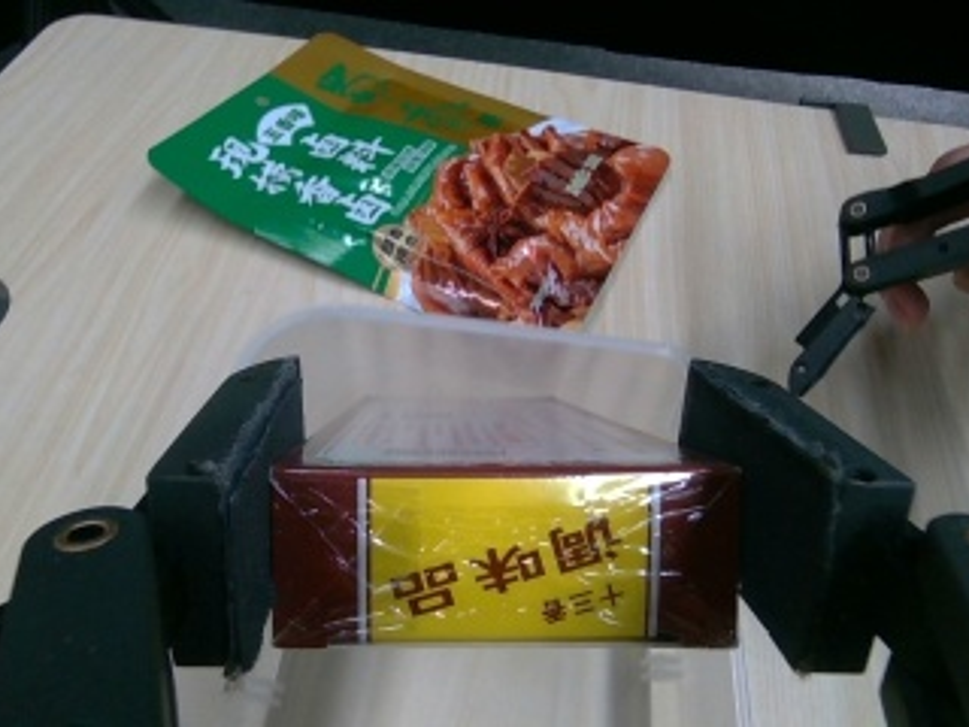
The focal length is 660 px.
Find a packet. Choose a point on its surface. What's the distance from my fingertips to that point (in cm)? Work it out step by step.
Where the fingertips would meet: at (495, 401), depth ≈ 11.2 cm
Packet: at (461, 201), depth ≈ 32.8 cm
Forward = object depth − fingertip depth = 32.8 − 11.2 = 21.6 cm
Right of the fingertips ≈ 0.4 cm
Down from the fingertips ≈ -8.7 cm
Distance = √(forward² + right² + down²) = √(21.6² + 0.4² + (-8.7)²) = 23.3 cm
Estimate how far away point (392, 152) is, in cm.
34.8
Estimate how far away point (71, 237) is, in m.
0.33
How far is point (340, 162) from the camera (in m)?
0.34
